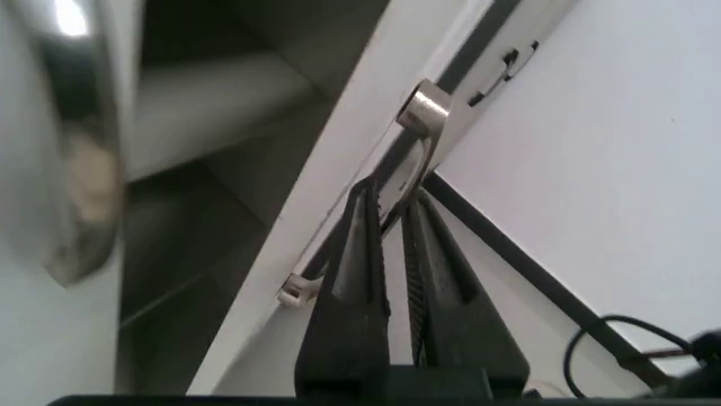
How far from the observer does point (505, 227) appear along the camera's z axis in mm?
878

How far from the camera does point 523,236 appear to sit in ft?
2.85
